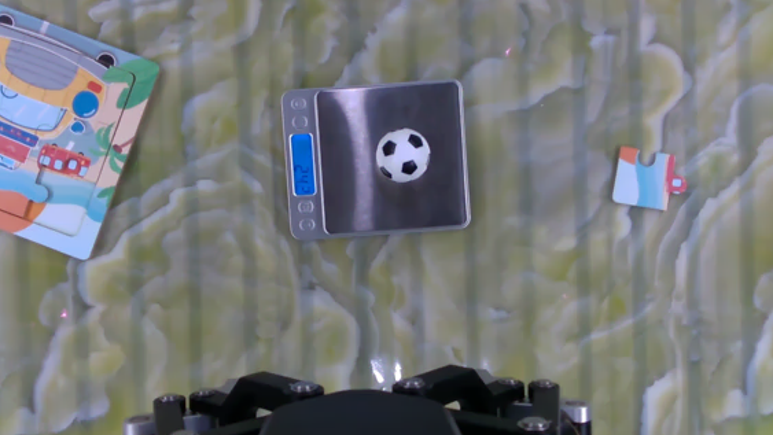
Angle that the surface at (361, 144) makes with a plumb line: 89°
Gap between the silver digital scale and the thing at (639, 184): 11 cm
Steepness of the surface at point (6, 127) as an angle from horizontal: 0°
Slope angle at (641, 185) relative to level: 0°
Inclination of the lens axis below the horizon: 87°
